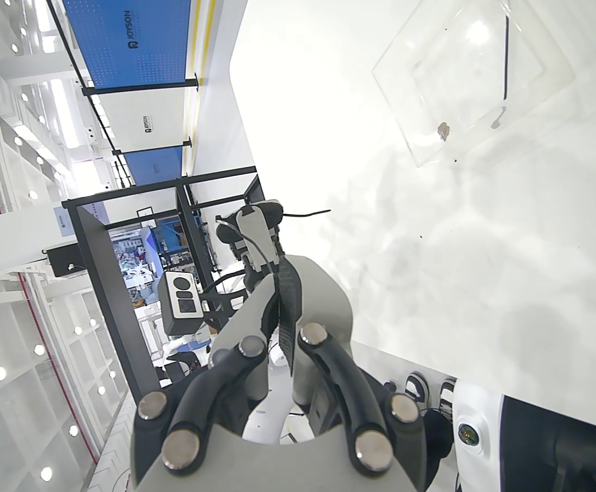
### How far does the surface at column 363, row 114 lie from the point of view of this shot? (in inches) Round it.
about 12 inches

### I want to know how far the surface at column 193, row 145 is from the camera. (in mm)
about 4026 millimetres

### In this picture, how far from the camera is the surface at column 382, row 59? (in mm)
about 263 millimetres

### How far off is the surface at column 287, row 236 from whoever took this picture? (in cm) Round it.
about 56 centimetres

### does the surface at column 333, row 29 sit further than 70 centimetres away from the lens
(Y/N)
N

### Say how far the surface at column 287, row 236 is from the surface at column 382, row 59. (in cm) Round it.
about 36 centimetres

